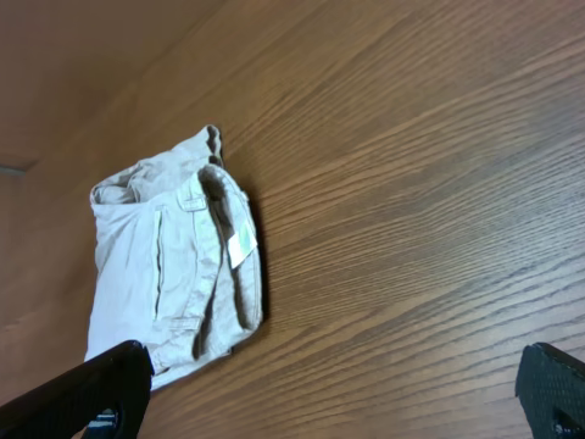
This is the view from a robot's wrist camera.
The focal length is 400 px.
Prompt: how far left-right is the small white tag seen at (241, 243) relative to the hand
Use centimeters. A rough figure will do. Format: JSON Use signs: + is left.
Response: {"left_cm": 11}

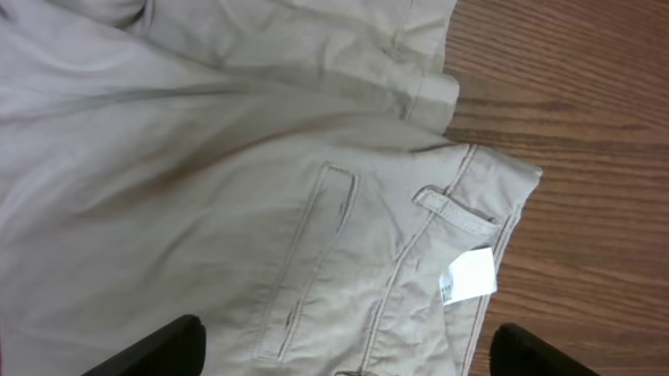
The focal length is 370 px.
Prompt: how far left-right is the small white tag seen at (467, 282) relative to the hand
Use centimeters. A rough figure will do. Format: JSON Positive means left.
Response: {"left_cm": -8}

